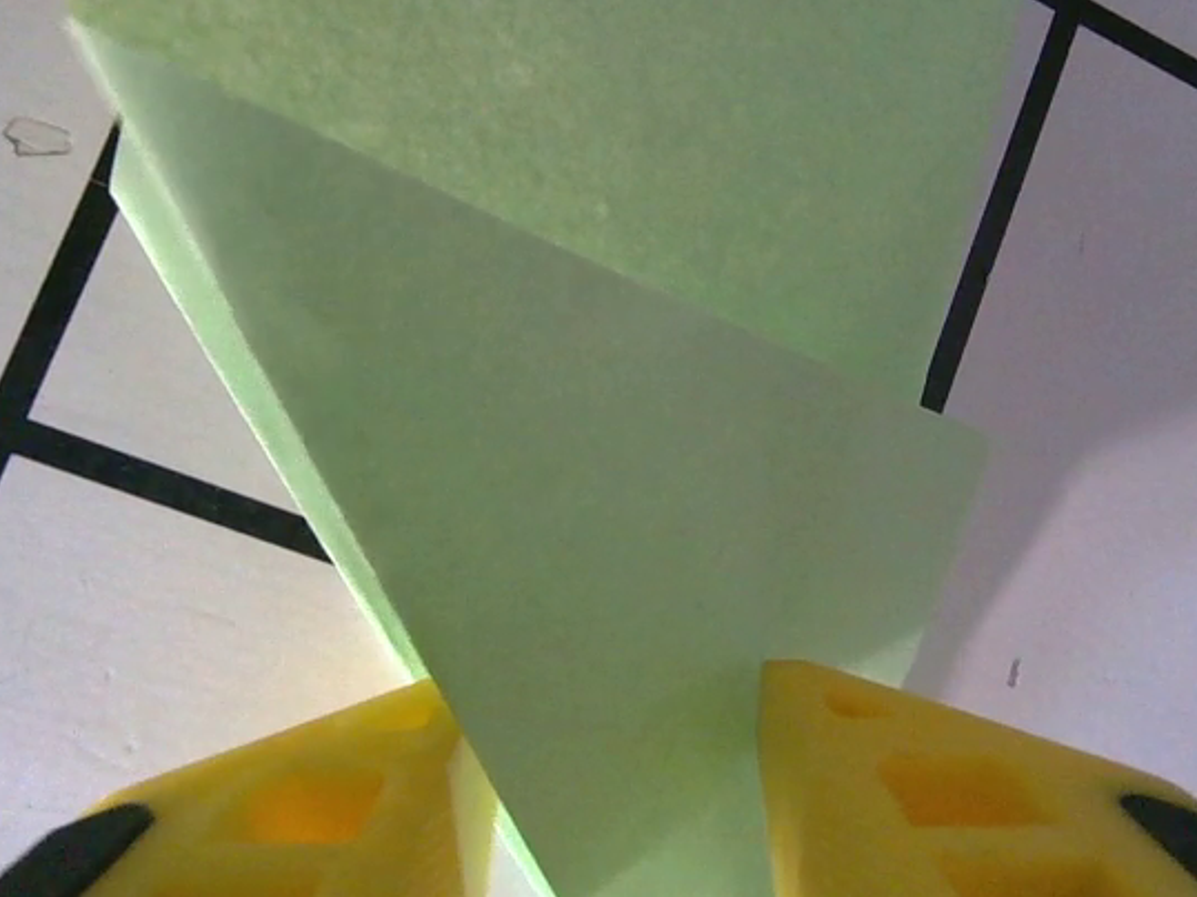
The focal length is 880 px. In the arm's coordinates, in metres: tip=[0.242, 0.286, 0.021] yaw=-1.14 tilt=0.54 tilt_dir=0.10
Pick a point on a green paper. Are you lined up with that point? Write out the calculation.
Green paper: pixel (711, 69)
Going straight down, the gripper lands at: (617, 703)
Offset right in the image ≈ 0.012 m
Offset up in the image ≈ 0.072 m
Image right, in the arm's axes = (cos(yaw), sin(yaw)) = (cos(-1.14), sin(-1.14)) = (0.418, -0.909)
Image up, in the arm's axes = (-sin(yaw), cos(yaw)) = (0.909, 0.418)
Move = offset right × image right + offset up × image up = 0.012 × (0.418, -0.909) + 0.072 × (0.909, 0.418) = (0.070, 0.019) m
Target = tip + move = (0.242, 0.286) + (0.070, 0.019) = (0.312, 0.305) m
Distance to move = √(0.070² + 0.019²) = 0.073 m
Lined up (within 0.02 m)? 0.073 ≥ 0.02, so no
